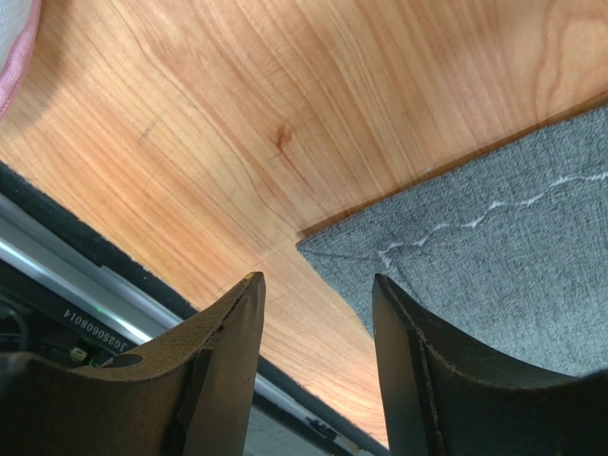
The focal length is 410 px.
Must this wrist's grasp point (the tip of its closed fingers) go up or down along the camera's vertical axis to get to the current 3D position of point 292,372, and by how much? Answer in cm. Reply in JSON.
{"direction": "down", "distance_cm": 5.7}

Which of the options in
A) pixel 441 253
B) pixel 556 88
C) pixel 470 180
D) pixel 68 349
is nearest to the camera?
pixel 556 88

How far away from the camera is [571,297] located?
0.523 ft

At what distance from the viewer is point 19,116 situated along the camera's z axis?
0.13m

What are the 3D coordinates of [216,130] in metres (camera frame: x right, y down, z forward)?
(-0.027, -0.030, 0.128)

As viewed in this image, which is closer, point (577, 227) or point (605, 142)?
point (605, 142)

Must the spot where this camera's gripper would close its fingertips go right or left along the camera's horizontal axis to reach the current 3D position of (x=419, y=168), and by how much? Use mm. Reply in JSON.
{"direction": "right", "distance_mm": 32}

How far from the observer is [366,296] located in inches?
6.77

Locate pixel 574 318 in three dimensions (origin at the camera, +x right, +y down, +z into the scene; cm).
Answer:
(11.4, 3.8, 16.8)

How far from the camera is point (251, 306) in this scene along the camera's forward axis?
0.12 metres

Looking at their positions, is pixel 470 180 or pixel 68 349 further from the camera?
pixel 68 349

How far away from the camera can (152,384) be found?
5.1 cm

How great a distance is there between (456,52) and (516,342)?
0.448 ft

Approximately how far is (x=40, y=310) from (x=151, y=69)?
132 millimetres

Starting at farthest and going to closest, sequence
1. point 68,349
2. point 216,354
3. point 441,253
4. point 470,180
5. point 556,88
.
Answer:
point 68,349 → point 441,253 → point 470,180 → point 556,88 → point 216,354

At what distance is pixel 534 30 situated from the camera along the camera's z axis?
0.10m

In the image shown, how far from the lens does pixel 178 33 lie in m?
0.11

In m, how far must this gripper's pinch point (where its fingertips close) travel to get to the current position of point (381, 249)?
0.03

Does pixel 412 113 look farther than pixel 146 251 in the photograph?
No

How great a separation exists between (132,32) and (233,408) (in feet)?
0.33

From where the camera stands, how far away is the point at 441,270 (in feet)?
0.52

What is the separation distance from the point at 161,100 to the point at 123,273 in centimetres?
10.1

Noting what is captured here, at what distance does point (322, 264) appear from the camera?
16.2 cm

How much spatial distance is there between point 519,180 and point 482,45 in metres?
0.04

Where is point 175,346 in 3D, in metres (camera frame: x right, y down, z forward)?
(-0.025, 0.023, 0.082)

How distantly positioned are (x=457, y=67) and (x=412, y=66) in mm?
12

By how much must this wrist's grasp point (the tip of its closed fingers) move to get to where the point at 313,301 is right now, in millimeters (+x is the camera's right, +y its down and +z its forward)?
(-1, 11, 29)
